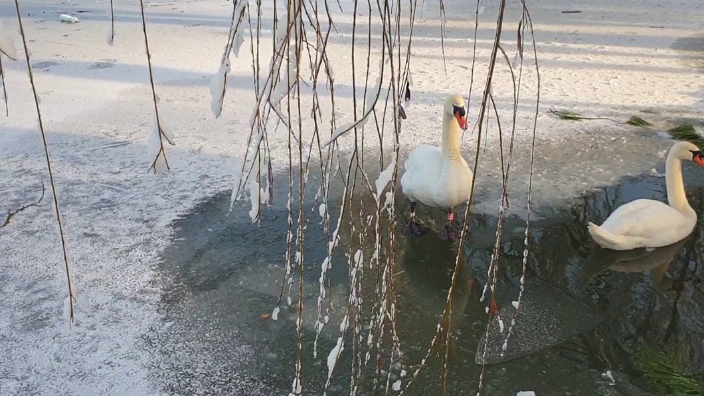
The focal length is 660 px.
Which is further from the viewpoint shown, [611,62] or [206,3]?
[206,3]

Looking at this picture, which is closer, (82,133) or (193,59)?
(82,133)

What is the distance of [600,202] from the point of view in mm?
3732

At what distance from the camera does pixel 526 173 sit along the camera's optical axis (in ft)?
13.4

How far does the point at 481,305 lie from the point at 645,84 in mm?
3835

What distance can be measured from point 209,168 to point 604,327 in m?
2.57

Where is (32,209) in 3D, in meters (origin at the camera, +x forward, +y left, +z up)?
(3.67, 1.76, -0.06)

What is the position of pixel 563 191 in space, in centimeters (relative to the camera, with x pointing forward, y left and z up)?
(384, -123, 4)

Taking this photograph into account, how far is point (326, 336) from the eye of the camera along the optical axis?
8.61 feet

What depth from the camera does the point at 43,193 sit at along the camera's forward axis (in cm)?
383

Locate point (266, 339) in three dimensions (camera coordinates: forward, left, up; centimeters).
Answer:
(263, 34, -56)

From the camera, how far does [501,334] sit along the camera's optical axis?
2.61m

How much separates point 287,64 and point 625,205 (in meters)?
2.68

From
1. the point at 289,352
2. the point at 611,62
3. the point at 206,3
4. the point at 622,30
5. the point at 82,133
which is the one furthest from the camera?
the point at 206,3

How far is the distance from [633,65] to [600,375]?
4752mm

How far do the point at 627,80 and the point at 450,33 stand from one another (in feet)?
7.39

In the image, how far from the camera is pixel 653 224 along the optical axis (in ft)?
10.4

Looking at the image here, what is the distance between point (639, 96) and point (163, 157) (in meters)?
5.25

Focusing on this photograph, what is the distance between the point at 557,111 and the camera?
203 inches

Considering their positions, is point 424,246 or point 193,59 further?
point 193,59

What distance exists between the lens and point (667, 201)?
12.2 ft

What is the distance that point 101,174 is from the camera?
4.13 metres

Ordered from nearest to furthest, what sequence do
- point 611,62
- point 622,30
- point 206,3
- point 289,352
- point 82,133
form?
point 289,352, point 82,133, point 611,62, point 622,30, point 206,3
